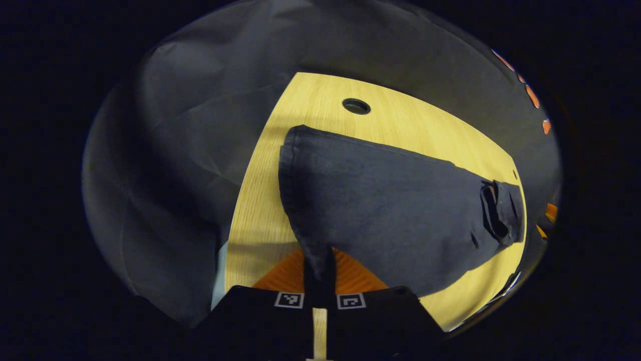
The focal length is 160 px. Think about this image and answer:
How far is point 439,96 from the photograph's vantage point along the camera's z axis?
13.26 inches

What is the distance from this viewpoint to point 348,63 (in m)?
0.326
